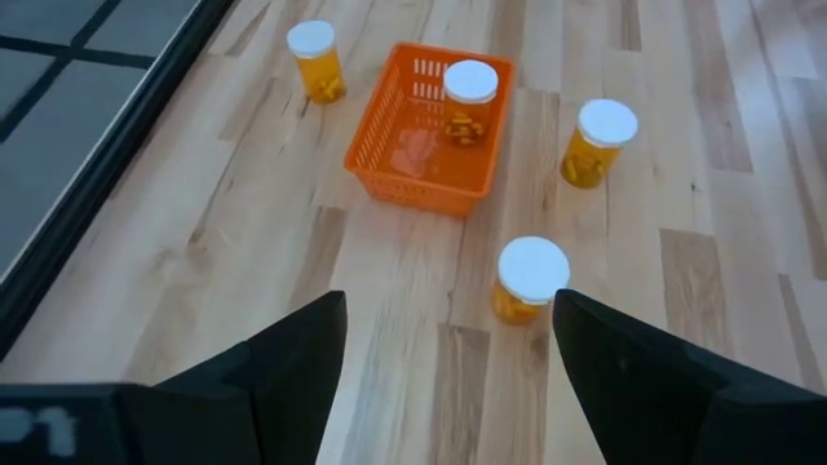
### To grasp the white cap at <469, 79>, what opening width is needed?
about 5 centimeters

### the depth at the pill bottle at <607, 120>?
about 33 centimeters

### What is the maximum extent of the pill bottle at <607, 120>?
about 7 centimeters

